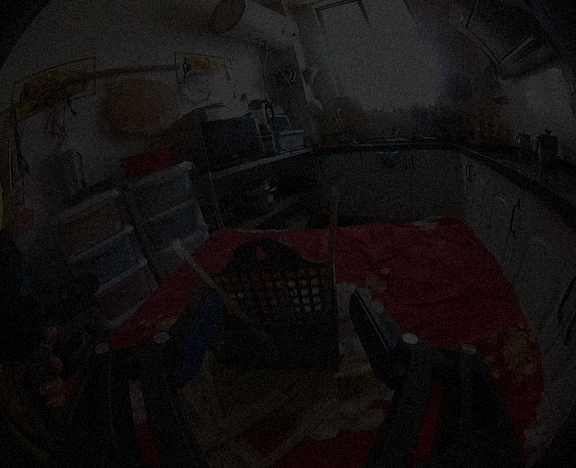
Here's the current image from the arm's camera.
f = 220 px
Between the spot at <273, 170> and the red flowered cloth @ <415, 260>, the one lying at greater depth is the spot at <273, 170>.
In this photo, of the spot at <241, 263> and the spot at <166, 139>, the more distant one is the spot at <166, 139>.
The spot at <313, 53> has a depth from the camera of 75.4 inches.
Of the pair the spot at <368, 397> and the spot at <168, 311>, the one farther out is the spot at <168, 311>.
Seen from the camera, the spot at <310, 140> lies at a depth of 83.9 inches.
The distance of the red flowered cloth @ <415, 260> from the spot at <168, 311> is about 20.5 inches.
